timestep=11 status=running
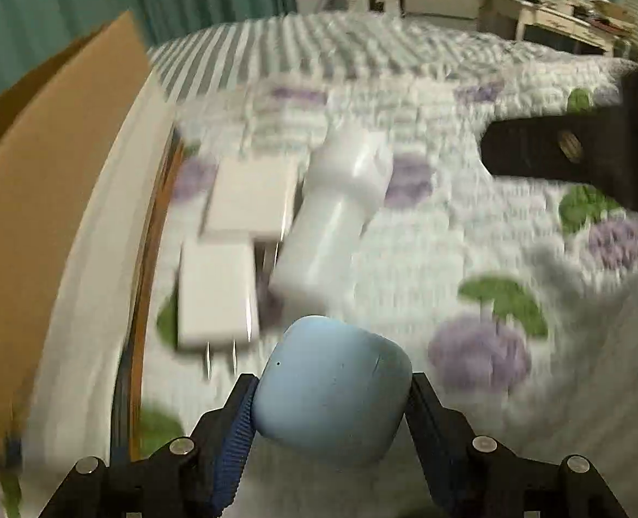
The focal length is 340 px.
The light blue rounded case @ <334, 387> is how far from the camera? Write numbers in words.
ten centimetres
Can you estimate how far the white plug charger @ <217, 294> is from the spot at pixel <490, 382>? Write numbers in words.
thirteen centimetres
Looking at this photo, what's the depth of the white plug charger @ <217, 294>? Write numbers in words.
fifteen centimetres
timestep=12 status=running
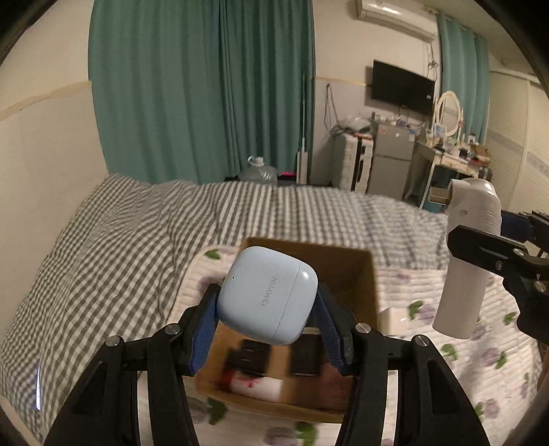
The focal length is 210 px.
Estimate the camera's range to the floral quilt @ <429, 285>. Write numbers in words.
thirty-four centimetres
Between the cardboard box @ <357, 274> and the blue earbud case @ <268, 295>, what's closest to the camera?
the blue earbud case
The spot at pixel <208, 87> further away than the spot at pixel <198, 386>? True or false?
true
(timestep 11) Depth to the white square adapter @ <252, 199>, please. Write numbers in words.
eighteen centimetres
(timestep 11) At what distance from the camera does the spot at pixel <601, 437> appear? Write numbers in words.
eight centimetres
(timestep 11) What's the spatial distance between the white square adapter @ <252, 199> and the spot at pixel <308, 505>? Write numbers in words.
fifteen centimetres
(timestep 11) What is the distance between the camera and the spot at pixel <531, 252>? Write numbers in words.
sixteen centimetres
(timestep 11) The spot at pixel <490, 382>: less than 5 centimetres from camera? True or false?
false
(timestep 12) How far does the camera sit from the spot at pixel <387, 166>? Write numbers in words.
one hundred sixty-four centimetres
